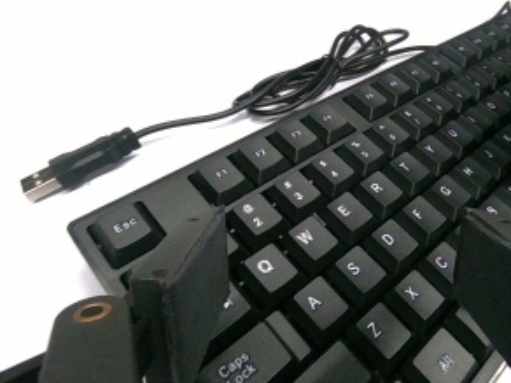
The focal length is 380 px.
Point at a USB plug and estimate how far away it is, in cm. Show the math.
Position in the image: (76, 165)
Endpoints: (73, 150), (87, 177)
Size in the image = sqrt((87 - 73)^2 + (177 - 150)^2) = 30 px
Actual size: about 1.2 cm
Distance from the camera = focal length * actual size / size in the image = 380 * 1.2 / 30 = 15.2 cm
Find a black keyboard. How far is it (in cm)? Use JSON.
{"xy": [347, 341], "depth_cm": 12.0}
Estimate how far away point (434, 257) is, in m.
0.138
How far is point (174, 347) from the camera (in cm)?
6.6
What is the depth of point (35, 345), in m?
0.118
